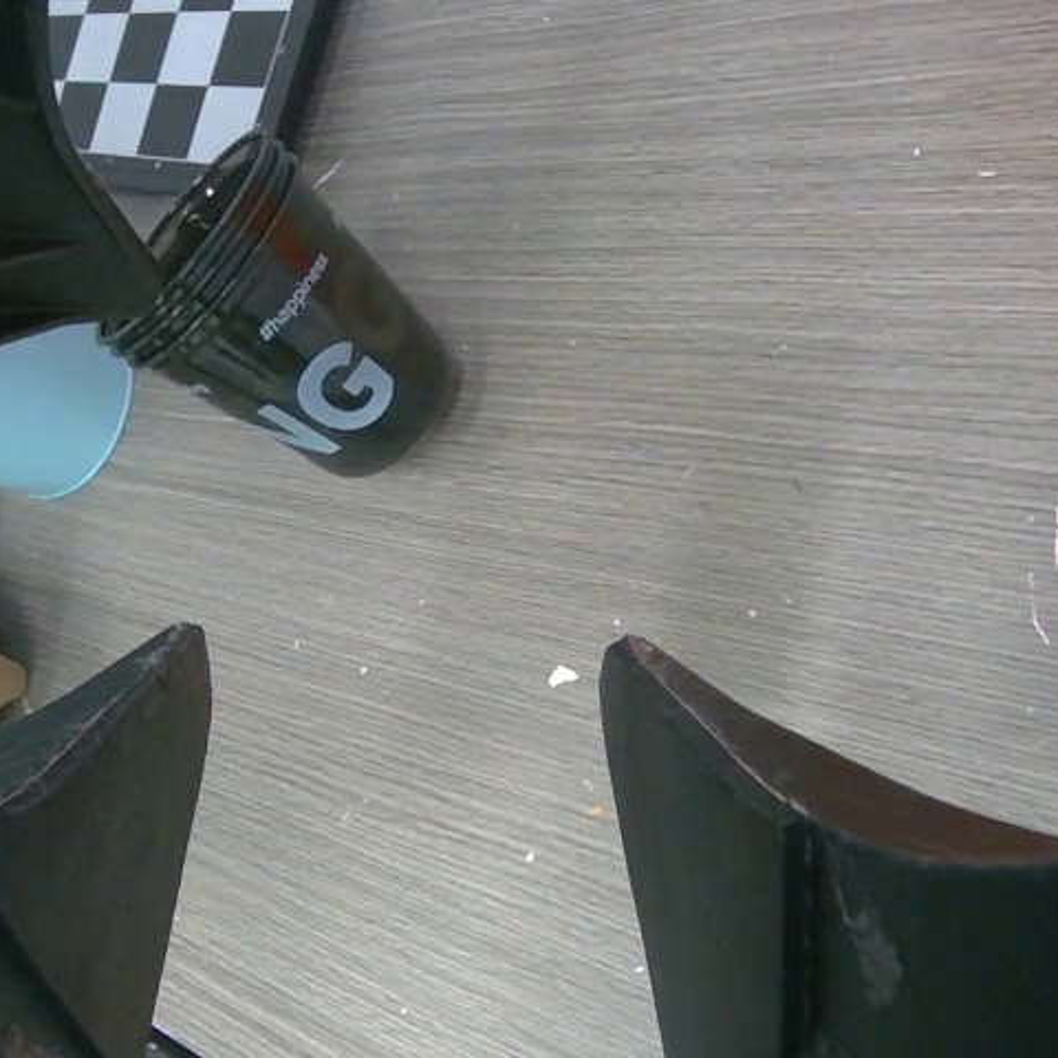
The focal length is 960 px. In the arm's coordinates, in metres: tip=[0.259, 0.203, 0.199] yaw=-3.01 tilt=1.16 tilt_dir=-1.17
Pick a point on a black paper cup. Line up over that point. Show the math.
Black paper cup: pixel (294, 340)
Going straight down, the gripper lands at: (712, 700)
Error right in the image ≈ -0.098 m
Error up in the image ≈ 0.111 m
Image right, in the arm's axes = (cos(yaw), sin(yaw)) = (cos(-3.01), sin(-3.01)) = (-0.991, -0.131)
Image up, in the arm's axes = (-sin(yaw), cos(yaw)) = (0.131, -0.991)
Move = error right * image right + error up * image up = -0.098 * (-0.991, -0.131) + 0.111 * (0.131, -0.991) = (0.112, -0.097) m
New position = tip + move = (0.259, 0.203) + (0.112, -0.097) = (0.371, 0.106) m
Distance to move = sqrt(0.112^2 + (-0.097)^2) = 0.148 m
Lined up before moving (within 0.02 m)? 0.148 >= 0.02, so no
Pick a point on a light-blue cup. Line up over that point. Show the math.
Light-blue cup: pixel (3, 419)
Going straight down, the gripper lands at: (712, 700)
Error right in the image ≈ -0.280 m
Error up in the image ≈ 0.126 m
Image right, in the arm's axes = (cos(yaw), sin(yaw)) = (cos(-3.01), sin(-3.01)) = (-0.991, -0.131)
Image up, in the arm's axes = (-sin(yaw), cos(yaw)) = (0.131, -0.991)
Move = error right * image right + error up * image up = -0.280 * (-0.991, -0.131) + 0.126 * (0.131, -0.991) = (0.294, -0.088) m
New position = tip + move = (0.259, 0.203) + (0.294, -0.088) = (0.553, 0.115) m
Distance to move = sqrt(0.294^2 + (-0.088)^2) = 0.307 m
Lined up before moving (within 0.02 m)? 0.307 >= 0.02, so no
